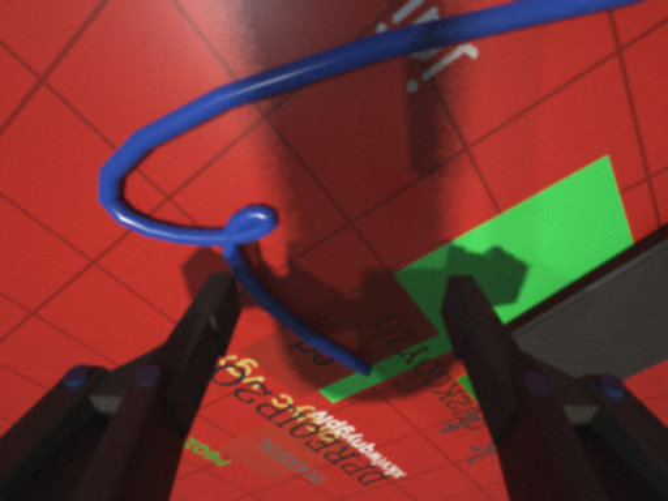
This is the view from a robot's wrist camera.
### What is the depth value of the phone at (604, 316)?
14.1 cm

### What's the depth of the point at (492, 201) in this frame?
12.2 cm

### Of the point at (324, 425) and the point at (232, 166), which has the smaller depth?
The point at (232, 166)

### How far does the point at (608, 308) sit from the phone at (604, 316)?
0.4 cm

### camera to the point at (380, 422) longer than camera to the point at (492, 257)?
Yep

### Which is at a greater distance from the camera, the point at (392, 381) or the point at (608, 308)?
The point at (392, 381)

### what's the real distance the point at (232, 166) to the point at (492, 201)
9.5 cm

